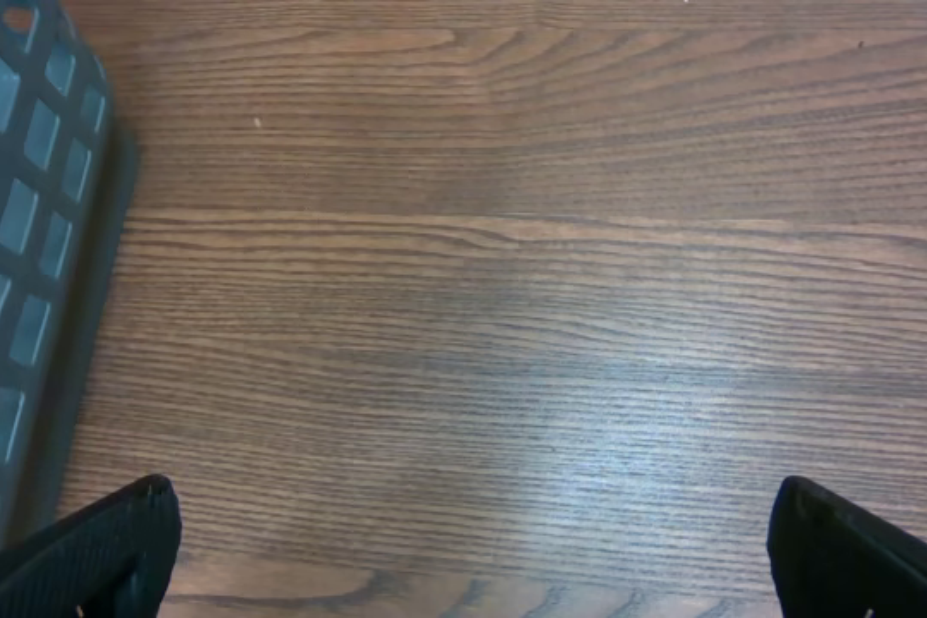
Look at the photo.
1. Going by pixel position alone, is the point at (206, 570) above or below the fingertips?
below
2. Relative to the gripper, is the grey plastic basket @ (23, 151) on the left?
yes
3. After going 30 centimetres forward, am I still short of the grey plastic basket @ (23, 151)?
no
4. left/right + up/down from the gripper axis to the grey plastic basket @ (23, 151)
left: 16.2 centimetres, up: 3.6 centimetres
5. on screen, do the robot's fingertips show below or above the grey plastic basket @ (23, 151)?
below
